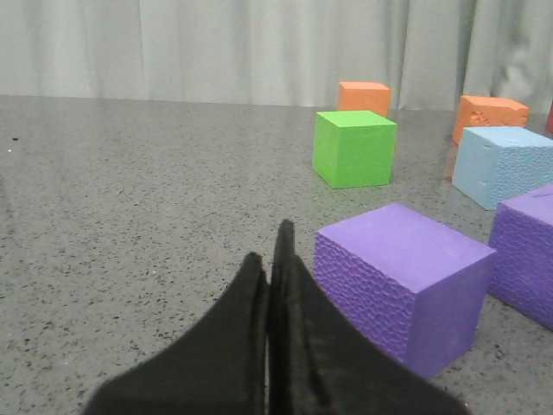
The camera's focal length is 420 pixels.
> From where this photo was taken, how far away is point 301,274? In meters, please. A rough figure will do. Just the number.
0.11
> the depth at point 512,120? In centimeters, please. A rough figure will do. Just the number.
51
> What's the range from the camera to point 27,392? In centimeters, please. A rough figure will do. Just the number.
19
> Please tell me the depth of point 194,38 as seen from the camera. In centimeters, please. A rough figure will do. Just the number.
71
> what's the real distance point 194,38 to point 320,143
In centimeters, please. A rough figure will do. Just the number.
39
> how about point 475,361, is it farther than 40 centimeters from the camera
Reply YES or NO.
NO
